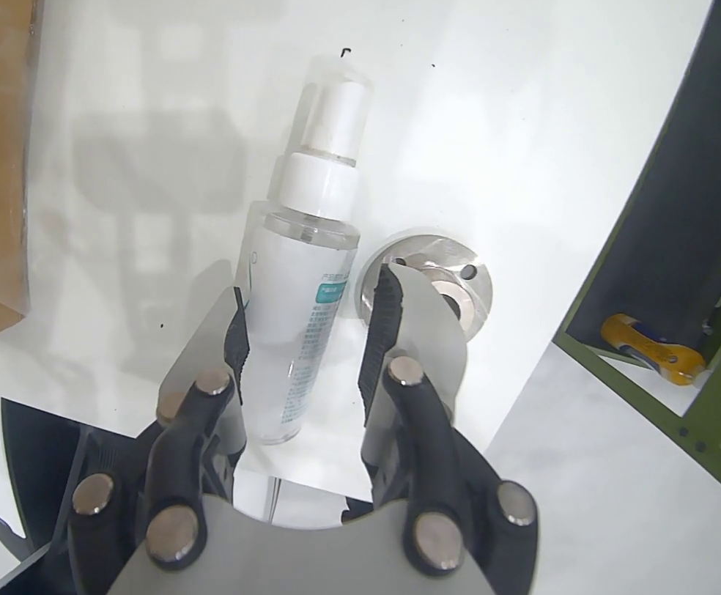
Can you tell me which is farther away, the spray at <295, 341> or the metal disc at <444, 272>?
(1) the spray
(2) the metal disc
2
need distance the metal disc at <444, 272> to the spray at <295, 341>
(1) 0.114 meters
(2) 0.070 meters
2
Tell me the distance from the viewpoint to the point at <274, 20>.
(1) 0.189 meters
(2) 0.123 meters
2
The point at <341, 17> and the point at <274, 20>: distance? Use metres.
0.025 meters
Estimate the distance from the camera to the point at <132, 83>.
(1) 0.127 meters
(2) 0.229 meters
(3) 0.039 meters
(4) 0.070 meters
1
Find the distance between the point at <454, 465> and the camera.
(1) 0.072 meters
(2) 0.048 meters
1
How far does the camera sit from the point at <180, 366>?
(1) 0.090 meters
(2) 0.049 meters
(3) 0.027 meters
1
